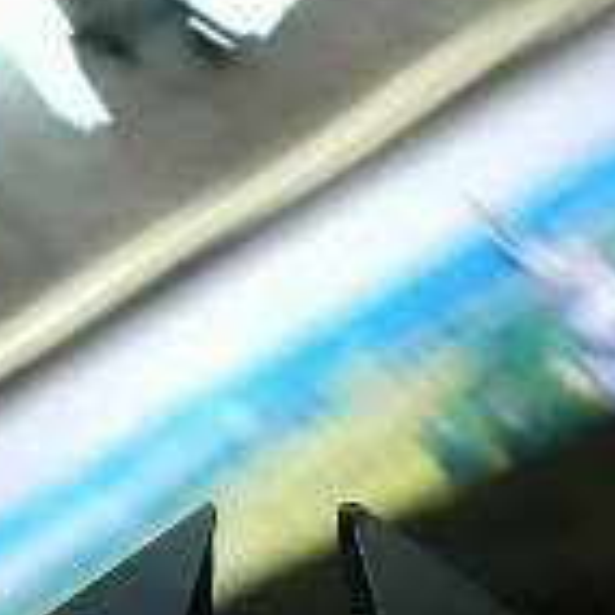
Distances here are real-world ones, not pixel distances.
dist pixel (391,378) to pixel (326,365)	5.4 cm
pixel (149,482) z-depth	67.2 cm
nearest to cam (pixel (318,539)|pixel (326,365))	pixel (318,539)
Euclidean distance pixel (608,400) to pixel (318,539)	17.2 cm
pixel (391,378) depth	63.7 cm
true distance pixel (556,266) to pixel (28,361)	44.6 cm
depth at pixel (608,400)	54.6 cm
